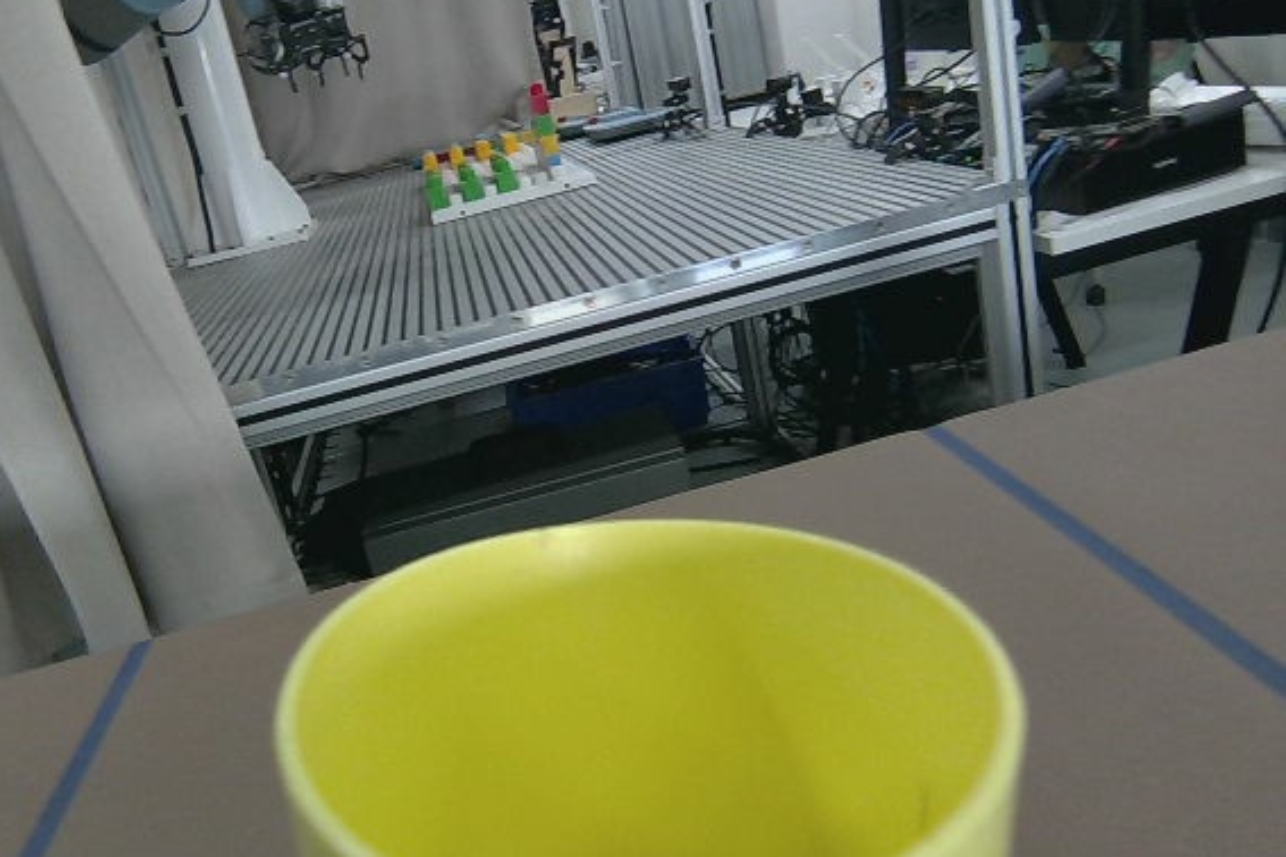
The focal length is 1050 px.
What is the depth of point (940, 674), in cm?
11.4
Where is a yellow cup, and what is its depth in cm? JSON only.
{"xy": [810, 742], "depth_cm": 13.7}
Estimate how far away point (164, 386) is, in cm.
98.5
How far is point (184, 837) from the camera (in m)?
0.357
